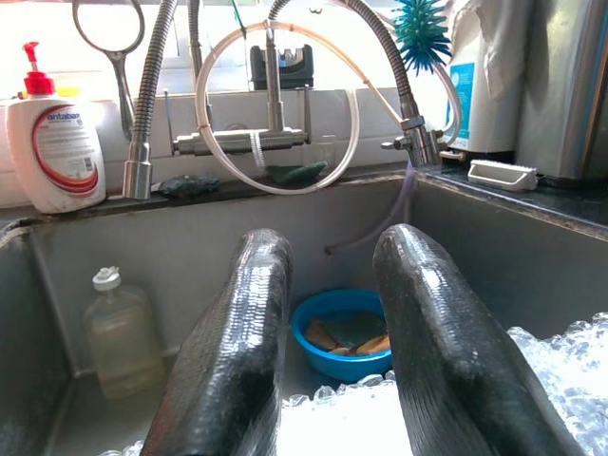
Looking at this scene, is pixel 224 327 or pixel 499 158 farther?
pixel 499 158

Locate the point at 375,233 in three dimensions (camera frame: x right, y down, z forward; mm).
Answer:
(109, 6, 603)

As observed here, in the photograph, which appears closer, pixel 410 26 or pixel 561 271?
pixel 561 271

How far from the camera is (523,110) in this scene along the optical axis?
0.49 m

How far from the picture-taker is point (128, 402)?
0.47 metres

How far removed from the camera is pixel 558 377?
0.415 ft

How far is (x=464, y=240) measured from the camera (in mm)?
488

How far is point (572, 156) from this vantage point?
435 mm

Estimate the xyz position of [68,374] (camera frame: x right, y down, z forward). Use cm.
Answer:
(-30.6, 18.7, 48.7)

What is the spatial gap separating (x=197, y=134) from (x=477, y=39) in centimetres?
39.4

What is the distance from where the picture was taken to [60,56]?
0.50 metres

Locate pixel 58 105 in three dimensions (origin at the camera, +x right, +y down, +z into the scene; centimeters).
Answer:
(-29.0, -14.5, 44.0)

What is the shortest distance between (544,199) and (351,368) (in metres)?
0.29

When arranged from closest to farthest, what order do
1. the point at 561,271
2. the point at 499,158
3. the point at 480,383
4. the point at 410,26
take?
the point at 480,383
the point at 561,271
the point at 410,26
the point at 499,158

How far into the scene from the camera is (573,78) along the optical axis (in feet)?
1.38

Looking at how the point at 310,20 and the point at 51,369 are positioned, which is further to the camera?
the point at 310,20

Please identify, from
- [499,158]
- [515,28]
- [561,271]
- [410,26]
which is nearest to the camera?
[561,271]

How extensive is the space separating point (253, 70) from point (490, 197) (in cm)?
36.4

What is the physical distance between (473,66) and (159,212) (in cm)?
46.5

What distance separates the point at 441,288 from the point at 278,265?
0.106 feet

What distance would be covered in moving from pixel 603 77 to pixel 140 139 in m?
0.49

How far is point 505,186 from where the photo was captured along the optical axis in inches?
17.68

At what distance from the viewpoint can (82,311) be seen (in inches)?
19.39
